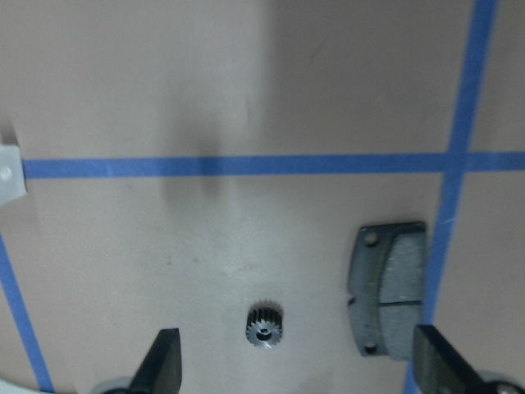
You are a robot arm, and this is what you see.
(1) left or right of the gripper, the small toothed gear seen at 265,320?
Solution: Left
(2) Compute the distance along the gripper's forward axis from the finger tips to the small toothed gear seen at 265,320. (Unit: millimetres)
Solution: 54 mm
